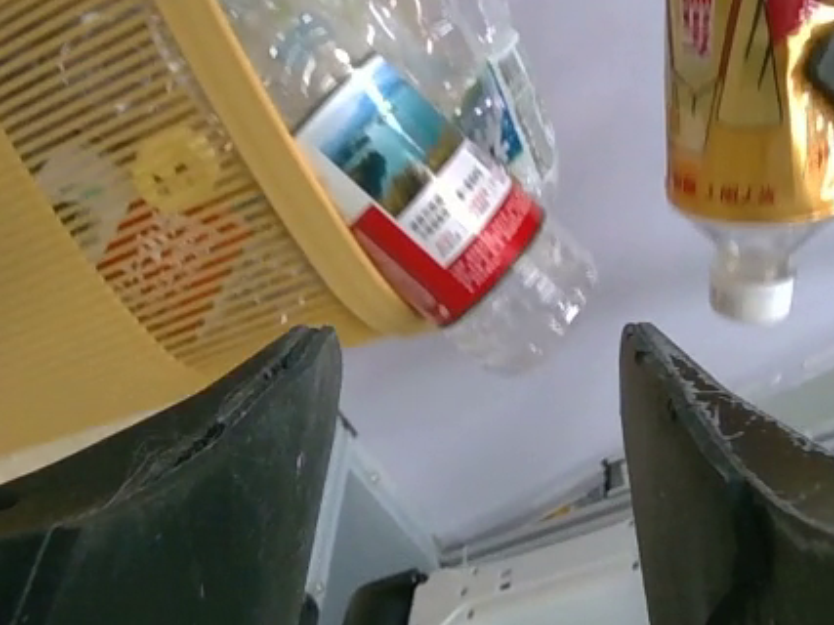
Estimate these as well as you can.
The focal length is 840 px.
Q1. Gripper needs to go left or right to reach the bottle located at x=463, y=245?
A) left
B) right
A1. A) left

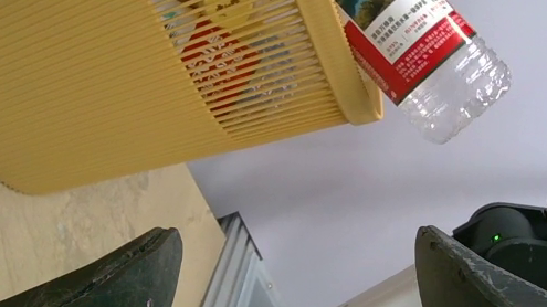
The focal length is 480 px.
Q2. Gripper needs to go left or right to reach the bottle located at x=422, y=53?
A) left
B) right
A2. B) right

